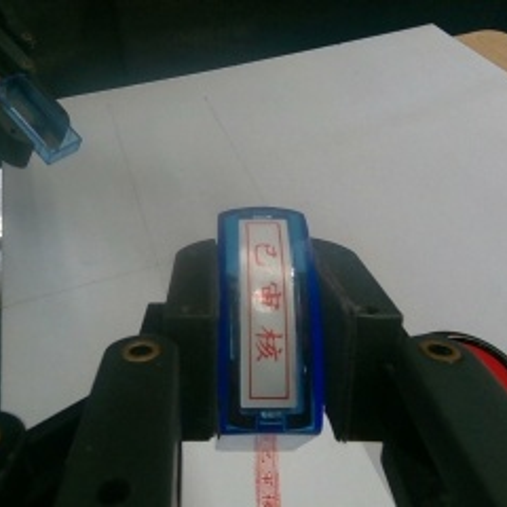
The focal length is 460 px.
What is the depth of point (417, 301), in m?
0.289
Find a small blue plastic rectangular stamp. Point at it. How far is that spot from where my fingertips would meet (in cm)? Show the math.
Where the fingertips would meet: pixel (257, 279), depth ≈ 11.2 cm
Small blue plastic rectangular stamp: pixel (269, 311), depth ≈ 8.8 cm
Forward = object depth − fingertip depth = 8.8 − 11.2 = -2.4 cm
Right of the fingertips ≈ 0.0 cm
Down from the fingertips ≈ 0.5 cm
Distance = √(forward² + right² + down²) = √((-2.4)² + 0.0² + 0.5²) = 2.5 cm
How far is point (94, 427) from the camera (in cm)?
5.5
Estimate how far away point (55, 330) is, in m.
0.291
